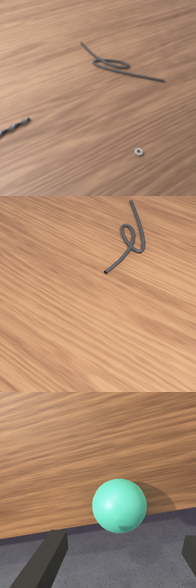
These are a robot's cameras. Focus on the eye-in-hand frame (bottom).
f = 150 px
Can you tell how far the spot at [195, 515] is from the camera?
38.9 cm
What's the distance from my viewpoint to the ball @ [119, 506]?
15.0 cm
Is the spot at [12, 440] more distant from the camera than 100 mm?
Yes
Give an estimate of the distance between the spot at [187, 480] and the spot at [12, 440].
24.4 cm
